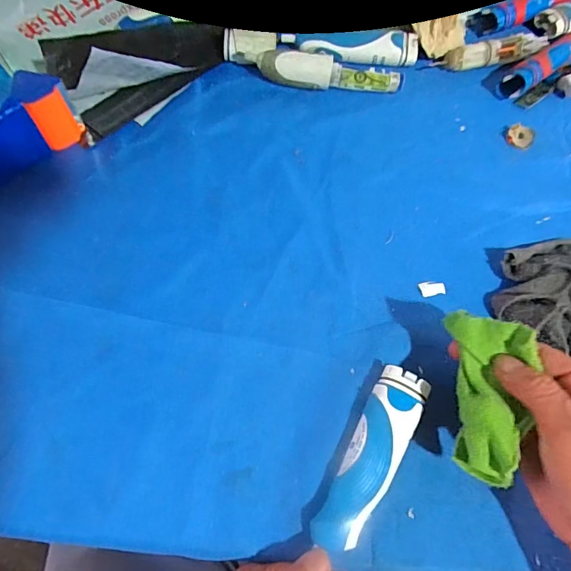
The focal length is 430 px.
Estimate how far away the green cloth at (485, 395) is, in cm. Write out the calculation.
Edge pixels: (488, 316), (502, 488)
Actual span ≈ 11.0 cm
Span in pixels = sqrt((502 - 488)^2 + (488 - 316)^2) = 173 px
Distance from the camera = focal length * actual span / span in pixels = 430 * 11.0 / 173 = 27.3 cm
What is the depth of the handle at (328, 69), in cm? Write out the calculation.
Edge pixels: (255, 63), (402, 82)
Actual span ≈ 15.1 cm
Span in pixels = sqrt((402 - 255)^2 + (82 - 63)^2) = 148 px
Distance from the camera = focal length * actual span / span in pixels = 430 * 15.1 / 148 = 43.9 cm
